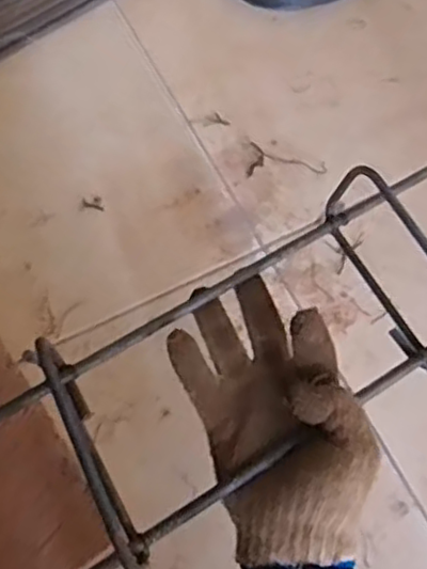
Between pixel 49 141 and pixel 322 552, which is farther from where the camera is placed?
pixel 49 141

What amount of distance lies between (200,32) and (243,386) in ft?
1.561

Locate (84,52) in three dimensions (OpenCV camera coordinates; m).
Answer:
(-0.146, -0.263, 0.777)

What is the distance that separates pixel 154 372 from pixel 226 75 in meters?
0.348

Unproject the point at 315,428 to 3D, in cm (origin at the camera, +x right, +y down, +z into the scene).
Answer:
(6.4, 8.9, 45.3)

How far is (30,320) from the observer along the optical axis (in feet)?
2.138

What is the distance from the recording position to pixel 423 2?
2.700 feet

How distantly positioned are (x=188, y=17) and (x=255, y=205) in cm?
25.5

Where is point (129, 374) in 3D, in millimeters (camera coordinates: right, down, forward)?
(-74, 77, 630)

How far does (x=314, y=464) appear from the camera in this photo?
44.3 centimetres

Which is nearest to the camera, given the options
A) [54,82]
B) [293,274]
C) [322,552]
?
[322,552]

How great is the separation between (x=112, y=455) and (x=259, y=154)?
1.102 feet

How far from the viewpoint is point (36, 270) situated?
67.6 cm

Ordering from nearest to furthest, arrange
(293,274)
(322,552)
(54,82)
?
1. (322,552)
2. (293,274)
3. (54,82)

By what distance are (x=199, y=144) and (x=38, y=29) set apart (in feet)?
0.796

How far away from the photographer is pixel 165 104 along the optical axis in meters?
0.751

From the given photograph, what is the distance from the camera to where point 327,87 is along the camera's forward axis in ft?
2.549

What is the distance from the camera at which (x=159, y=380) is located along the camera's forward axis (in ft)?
2.080

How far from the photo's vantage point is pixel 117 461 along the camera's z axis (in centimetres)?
62.5

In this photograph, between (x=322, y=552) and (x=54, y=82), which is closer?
(x=322, y=552)

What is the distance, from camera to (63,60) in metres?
0.774

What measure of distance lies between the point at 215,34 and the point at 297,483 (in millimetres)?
541
